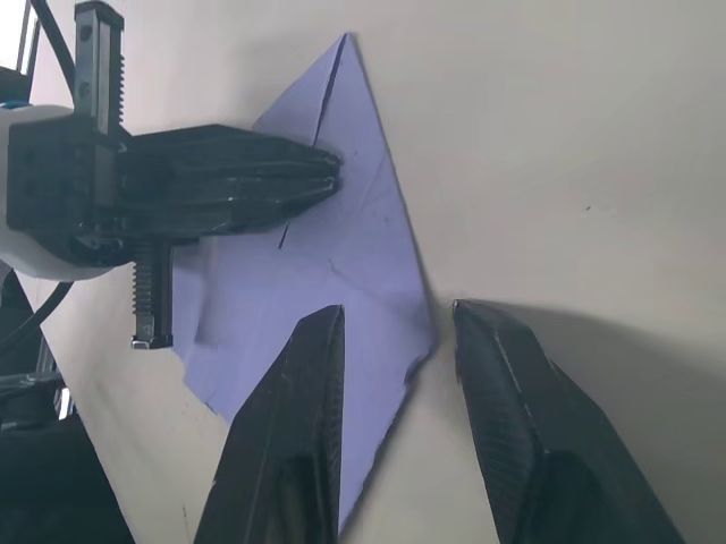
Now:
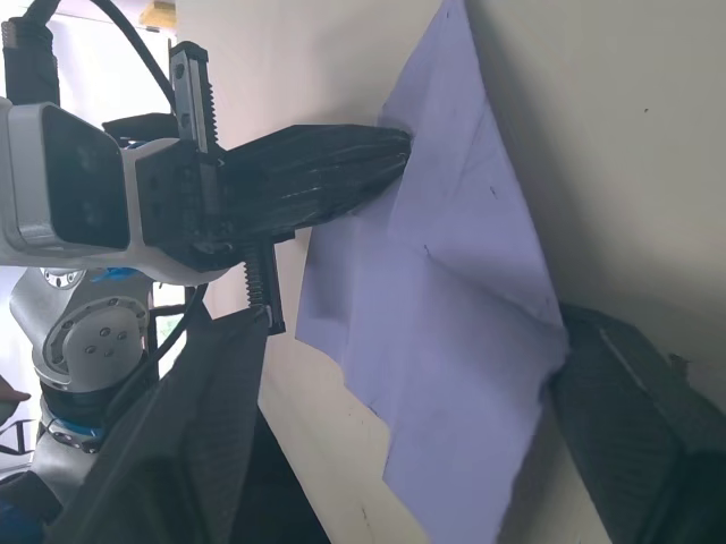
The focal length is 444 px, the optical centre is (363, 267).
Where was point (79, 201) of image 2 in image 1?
out of view
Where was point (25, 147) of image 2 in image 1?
out of view
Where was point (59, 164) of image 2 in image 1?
out of view
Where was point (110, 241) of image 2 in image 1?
out of view
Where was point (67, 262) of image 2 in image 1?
out of view
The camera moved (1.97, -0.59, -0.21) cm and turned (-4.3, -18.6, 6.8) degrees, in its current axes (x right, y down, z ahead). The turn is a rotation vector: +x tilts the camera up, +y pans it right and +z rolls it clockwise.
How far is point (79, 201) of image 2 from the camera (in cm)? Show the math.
Same point in image 1: out of view, so can't triangulate
Depth by eye ≈ 12.5 cm
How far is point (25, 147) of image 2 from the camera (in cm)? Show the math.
Same point in image 1: out of view, so can't triangulate
Depth by eye ≈ 11.3 cm
